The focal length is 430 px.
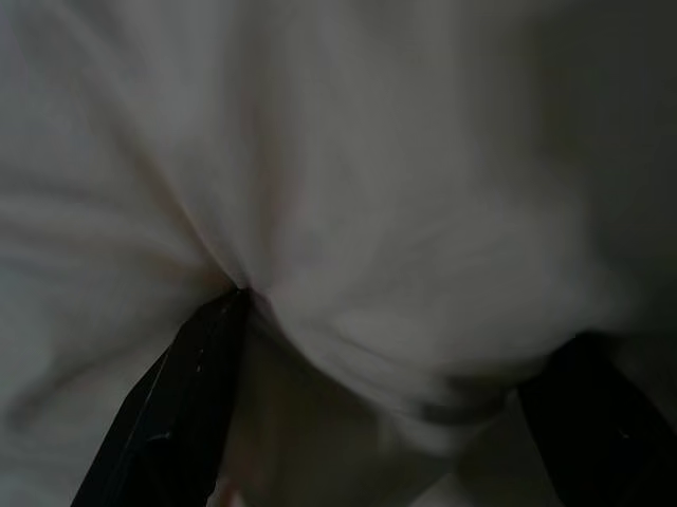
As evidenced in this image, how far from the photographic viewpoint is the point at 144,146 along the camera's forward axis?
7.6 centimetres

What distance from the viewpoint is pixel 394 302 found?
7.7 centimetres

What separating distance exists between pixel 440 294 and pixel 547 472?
47 millimetres

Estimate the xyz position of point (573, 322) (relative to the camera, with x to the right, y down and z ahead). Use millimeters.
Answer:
(39, 13, 72)

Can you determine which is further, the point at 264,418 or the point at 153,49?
the point at 264,418

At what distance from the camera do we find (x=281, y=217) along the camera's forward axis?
7.7cm

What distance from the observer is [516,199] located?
0.208 ft

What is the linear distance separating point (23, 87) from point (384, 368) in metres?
0.082

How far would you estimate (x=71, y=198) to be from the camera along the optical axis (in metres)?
0.080

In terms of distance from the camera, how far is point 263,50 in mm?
64

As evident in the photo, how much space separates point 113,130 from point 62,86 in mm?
10

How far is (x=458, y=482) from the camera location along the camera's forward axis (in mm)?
100

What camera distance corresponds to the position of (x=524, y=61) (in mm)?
64

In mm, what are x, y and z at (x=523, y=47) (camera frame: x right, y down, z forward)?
(27, -30, 64)

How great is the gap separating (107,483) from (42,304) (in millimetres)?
43

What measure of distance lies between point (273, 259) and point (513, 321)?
0.045 m

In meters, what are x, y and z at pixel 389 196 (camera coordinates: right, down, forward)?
(0.008, -0.008, 0.067)

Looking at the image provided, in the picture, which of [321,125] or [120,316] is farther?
[120,316]

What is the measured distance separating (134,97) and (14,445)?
0.258ft

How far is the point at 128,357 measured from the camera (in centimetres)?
9.7
